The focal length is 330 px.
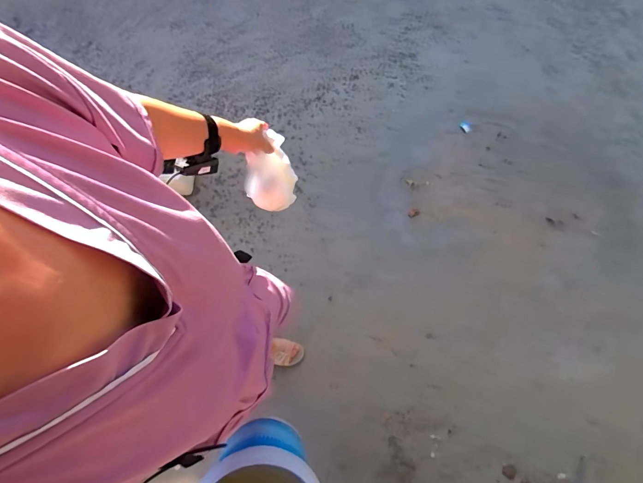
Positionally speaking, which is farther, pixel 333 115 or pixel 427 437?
pixel 333 115

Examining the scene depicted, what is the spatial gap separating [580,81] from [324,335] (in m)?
1.74

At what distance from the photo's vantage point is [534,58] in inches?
65.24

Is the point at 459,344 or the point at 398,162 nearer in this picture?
the point at 459,344

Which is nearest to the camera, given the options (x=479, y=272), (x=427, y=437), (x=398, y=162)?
(x=427, y=437)

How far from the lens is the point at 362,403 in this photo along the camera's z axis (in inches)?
48.10

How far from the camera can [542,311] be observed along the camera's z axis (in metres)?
1.30

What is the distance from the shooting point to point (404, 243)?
1410 mm

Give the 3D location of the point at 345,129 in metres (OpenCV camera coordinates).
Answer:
(0.115, -0.532, 1.558)

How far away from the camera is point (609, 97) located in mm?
1571

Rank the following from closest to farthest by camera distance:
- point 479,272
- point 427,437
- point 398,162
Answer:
point 427,437
point 479,272
point 398,162

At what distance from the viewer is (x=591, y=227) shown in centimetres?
140.7

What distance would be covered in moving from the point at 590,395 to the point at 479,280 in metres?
0.52

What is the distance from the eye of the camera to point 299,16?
1742mm

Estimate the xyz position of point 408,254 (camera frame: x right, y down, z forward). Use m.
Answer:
(0.369, 0.054, 1.396)

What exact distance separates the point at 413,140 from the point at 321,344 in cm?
101.0

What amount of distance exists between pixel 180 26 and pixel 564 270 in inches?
83.27

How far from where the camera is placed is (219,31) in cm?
166.9

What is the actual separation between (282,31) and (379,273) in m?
1.36

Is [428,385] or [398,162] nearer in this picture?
[428,385]

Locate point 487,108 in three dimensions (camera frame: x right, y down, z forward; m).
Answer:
(0.801, -0.638, 1.583)

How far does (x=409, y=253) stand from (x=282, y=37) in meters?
1.29

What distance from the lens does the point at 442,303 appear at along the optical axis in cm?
132.1
